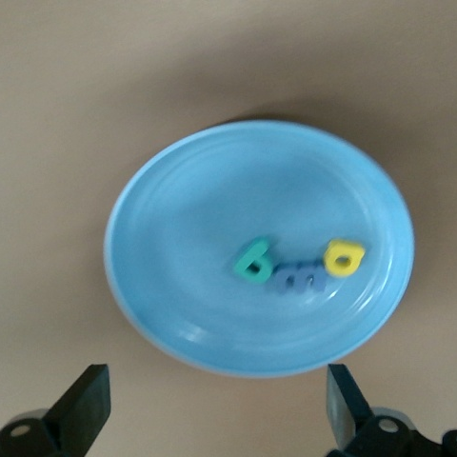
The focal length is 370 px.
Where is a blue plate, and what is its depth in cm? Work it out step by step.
Pixel: (236, 183)
Edge pixels: (105, 248), (413, 248)
Apparent size = 413 - 105 = 308 px
Actual size ~ 19.3 cm
Depth = focal length * actual size / apparent size = 370 * 19.3 / 308 = 23.2 cm
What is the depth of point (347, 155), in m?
0.207
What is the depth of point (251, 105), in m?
0.213
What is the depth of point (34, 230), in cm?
25.7
